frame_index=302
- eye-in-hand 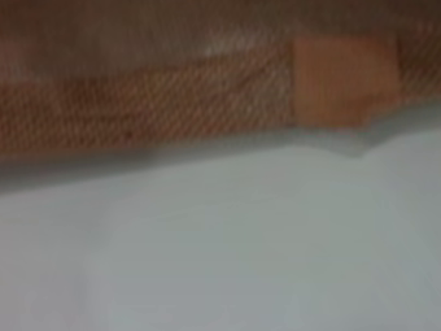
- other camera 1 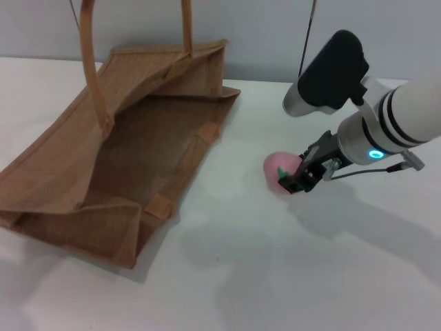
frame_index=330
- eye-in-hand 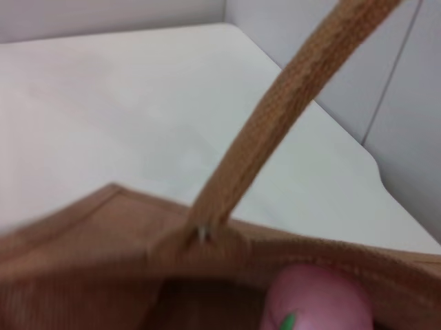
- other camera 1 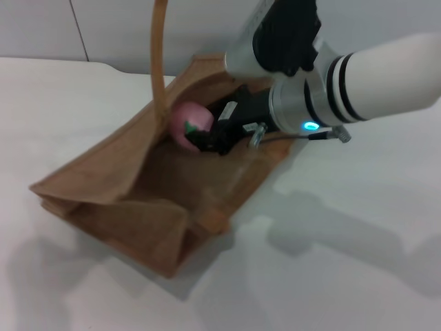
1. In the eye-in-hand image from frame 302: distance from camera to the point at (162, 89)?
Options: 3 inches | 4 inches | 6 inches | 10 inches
10 inches
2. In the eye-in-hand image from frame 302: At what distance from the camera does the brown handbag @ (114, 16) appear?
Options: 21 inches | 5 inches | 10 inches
10 inches
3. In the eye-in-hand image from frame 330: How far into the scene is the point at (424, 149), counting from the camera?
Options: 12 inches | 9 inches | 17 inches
17 inches
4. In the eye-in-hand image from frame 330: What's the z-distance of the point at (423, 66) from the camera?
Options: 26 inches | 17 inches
17 inches
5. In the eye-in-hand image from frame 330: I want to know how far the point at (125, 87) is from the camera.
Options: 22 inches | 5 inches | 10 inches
22 inches
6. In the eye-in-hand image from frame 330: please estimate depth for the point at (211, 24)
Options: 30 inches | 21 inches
30 inches
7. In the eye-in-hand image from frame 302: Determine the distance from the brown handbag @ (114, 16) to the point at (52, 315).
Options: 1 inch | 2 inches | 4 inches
4 inches
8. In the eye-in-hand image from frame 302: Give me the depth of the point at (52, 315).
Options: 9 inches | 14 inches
9 inches
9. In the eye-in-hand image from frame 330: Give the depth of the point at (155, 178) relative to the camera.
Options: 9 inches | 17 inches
17 inches
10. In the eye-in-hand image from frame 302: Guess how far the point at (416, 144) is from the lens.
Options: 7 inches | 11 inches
11 inches
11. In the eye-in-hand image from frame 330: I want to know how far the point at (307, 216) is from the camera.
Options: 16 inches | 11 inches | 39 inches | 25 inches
16 inches
